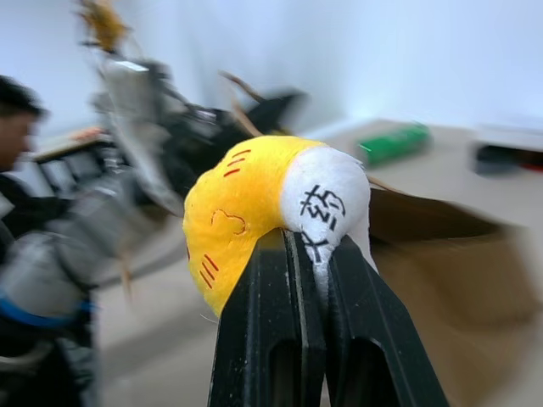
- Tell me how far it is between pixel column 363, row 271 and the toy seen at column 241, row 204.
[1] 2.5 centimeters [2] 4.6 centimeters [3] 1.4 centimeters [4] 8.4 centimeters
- 2
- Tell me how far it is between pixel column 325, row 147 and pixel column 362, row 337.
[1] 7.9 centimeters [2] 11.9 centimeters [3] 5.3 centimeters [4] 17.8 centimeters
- 3
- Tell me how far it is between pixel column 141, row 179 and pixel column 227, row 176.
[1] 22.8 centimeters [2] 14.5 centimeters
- 2
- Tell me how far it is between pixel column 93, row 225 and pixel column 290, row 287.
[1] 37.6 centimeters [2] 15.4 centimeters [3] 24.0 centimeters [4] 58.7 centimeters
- 3
